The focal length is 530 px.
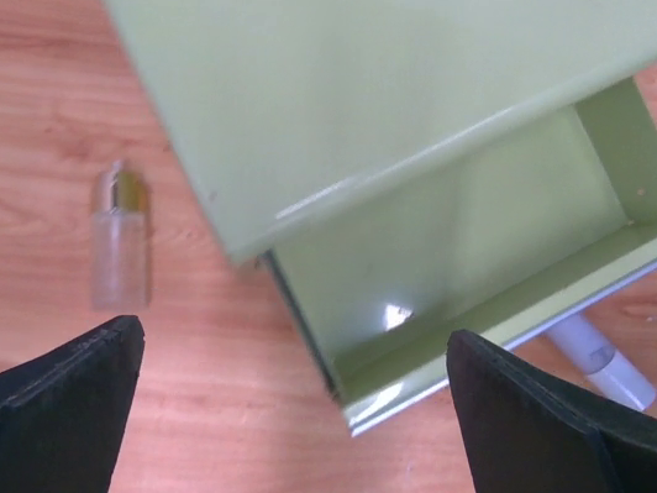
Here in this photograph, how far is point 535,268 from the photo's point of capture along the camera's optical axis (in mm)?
358

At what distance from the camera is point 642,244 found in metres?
0.308

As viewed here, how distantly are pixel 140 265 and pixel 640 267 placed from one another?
320 mm

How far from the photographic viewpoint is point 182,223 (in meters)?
0.399

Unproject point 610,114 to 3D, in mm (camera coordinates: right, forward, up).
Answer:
(174, 343, 82)

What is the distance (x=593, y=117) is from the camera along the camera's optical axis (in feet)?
1.171

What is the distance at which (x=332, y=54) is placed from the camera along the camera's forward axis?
23.2 centimetres

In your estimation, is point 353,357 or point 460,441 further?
point 460,441

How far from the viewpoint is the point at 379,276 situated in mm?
342

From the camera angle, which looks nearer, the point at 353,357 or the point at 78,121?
the point at 353,357

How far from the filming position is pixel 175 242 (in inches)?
15.60

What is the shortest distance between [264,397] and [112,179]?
19.2cm

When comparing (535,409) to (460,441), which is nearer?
(535,409)

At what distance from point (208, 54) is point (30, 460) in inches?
6.97

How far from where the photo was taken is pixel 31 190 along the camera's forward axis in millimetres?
385

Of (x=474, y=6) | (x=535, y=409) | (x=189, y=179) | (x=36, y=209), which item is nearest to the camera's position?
(x=535, y=409)

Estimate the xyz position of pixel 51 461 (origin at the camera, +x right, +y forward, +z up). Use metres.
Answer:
(-0.051, 0.092, -0.039)

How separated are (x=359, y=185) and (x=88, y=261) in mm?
244

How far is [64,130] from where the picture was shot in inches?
15.53

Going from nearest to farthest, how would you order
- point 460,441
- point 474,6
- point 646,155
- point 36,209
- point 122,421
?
1. point 122,421
2. point 474,6
3. point 646,155
4. point 36,209
5. point 460,441

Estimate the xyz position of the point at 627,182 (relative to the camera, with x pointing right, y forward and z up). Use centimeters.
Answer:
(19.3, 35.7, 4.1)

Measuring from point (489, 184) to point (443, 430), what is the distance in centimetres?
18.9

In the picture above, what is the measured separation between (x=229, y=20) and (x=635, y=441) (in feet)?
0.682
